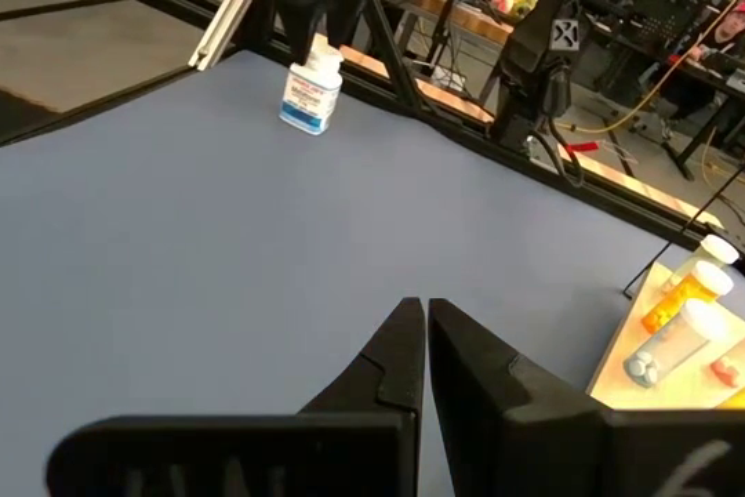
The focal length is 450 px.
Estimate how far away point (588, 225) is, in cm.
53.9
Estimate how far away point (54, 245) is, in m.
0.27
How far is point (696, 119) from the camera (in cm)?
345.9
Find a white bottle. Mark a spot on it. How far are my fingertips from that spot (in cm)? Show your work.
Where the fingertips would meet: pixel (428, 328), depth ≈ 10.9 cm
White bottle: pixel (313, 78), depth ≈ 44.3 cm
Ahead = object depth - fingertip depth = 44.3 - 10.9 = 33.4 cm
Right of the fingertips ≈ -8.1 cm
Down from the fingertips ≈ -19.2 cm
Straight-line distance = sqrt(ahead^2 + right^2 + down^2) = sqrt(33.4^2 + (-8.1)^2 + (-19.2)^2) = 39.4 cm
